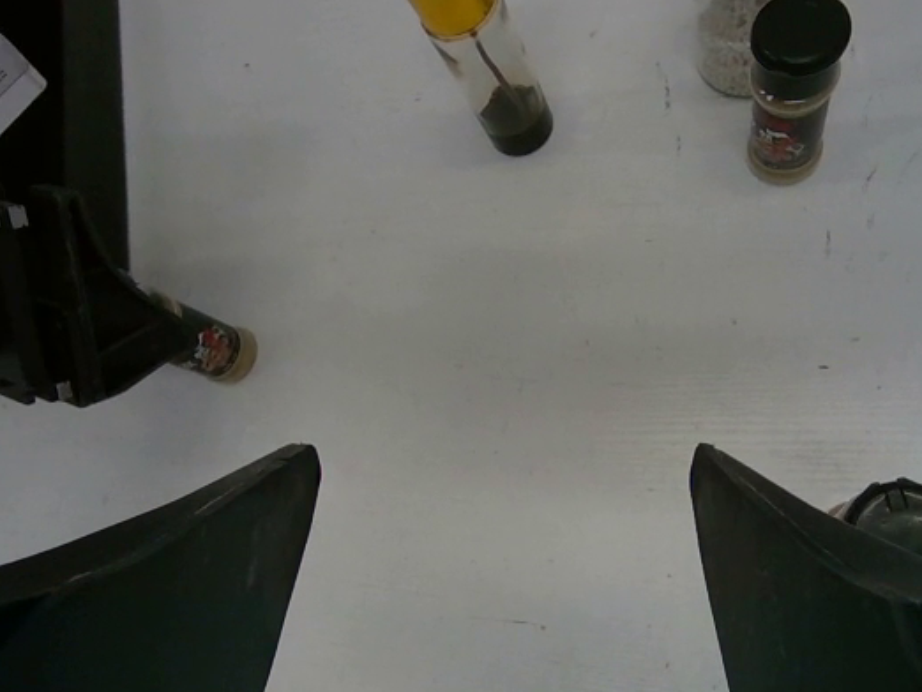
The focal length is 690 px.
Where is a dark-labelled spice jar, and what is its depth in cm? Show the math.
Pixel: (801, 34)
Endpoints: (753, 85), (834, 87)
Apparent size = √((834 - 753)² + (87 - 85)²) = 81 px
True size ≈ 3.5 cm
Distance from the camera = focal length · true size / apparent size = 690 · 3.5 / 81 = 29.8 cm
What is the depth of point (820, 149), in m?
0.37
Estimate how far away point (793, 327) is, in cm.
36.8
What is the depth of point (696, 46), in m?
0.40
